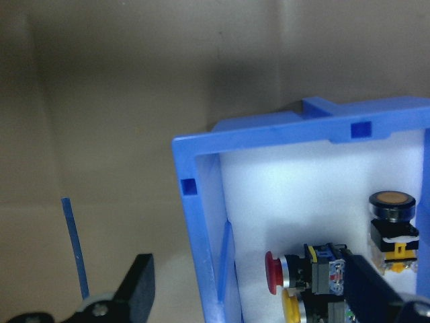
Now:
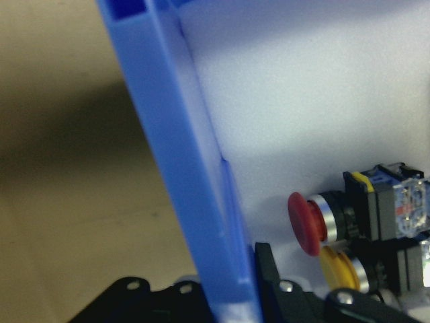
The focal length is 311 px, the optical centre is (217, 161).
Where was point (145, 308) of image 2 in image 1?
on the gripper
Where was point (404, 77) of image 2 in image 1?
out of view
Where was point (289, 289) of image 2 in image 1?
moved
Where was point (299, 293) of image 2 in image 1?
on the gripper
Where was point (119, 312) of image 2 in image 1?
on the gripper
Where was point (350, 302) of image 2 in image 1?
on the gripper
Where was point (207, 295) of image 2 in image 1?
moved
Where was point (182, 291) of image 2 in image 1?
on the gripper
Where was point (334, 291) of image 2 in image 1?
on the gripper
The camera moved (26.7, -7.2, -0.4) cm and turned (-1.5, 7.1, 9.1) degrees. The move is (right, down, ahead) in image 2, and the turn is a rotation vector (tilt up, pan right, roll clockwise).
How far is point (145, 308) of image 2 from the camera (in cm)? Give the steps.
Same point in image 1: it moves with the camera, so can't triangulate
Depth by eye ≈ 10.5 cm
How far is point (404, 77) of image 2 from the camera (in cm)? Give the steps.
Same point in image 1: out of view, so can't triangulate
Depth by eye ≈ 19.6 cm
